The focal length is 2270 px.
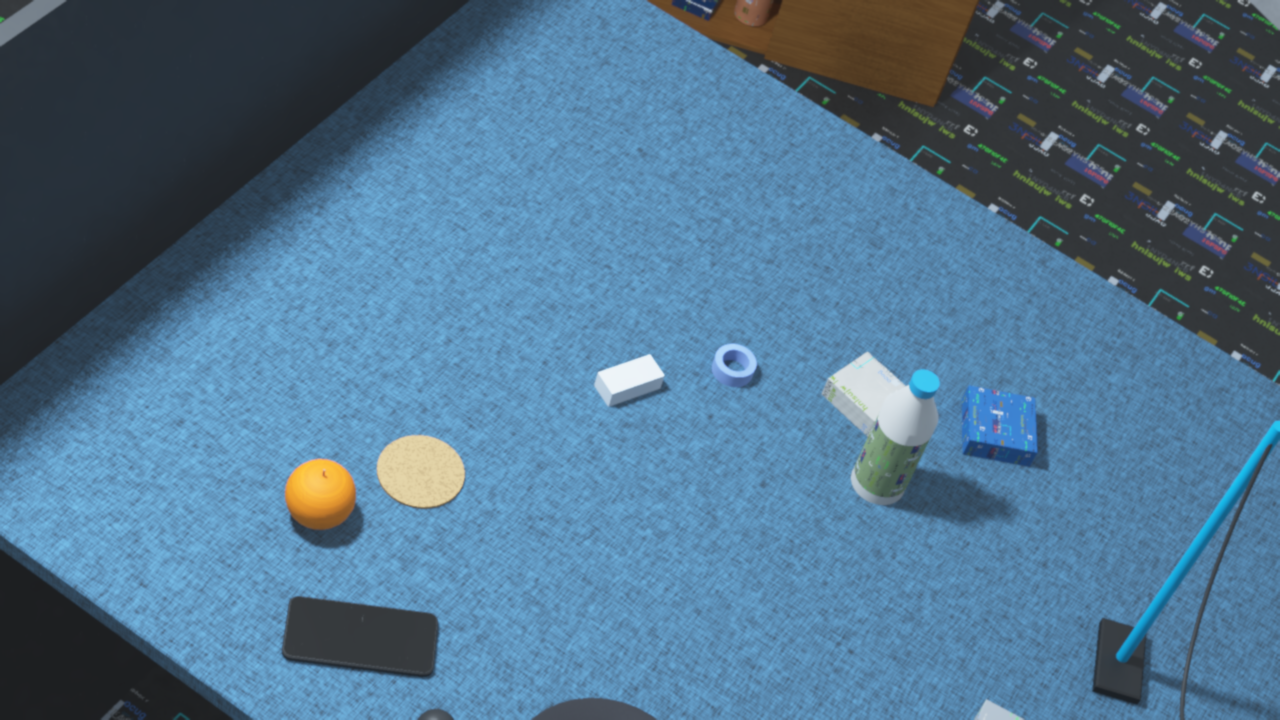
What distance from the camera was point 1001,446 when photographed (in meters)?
2.586

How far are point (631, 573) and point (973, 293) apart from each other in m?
0.626

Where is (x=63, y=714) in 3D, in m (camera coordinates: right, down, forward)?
(-0.785, 0.483, 3.093)

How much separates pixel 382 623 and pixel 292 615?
3.57 inches

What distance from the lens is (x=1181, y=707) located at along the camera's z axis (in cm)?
217.5

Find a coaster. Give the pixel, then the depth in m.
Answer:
[420,472], 2.436 m

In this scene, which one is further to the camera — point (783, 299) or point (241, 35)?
point (783, 299)

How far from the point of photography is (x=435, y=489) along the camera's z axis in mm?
2426

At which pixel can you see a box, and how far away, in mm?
(861, 390), 2593 mm

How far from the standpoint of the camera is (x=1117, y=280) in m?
4.173

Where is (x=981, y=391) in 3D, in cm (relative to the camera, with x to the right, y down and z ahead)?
(39.5, 3.6, 263.0)

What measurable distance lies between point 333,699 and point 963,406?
0.832 m

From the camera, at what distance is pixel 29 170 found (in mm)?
2208

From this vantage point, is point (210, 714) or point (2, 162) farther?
point (210, 714)

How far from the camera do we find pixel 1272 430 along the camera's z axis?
2133mm

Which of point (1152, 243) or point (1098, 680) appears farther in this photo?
point (1152, 243)

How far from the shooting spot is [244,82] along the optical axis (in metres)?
2.499

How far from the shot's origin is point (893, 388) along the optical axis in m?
2.605

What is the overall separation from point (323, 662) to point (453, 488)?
0.853 ft
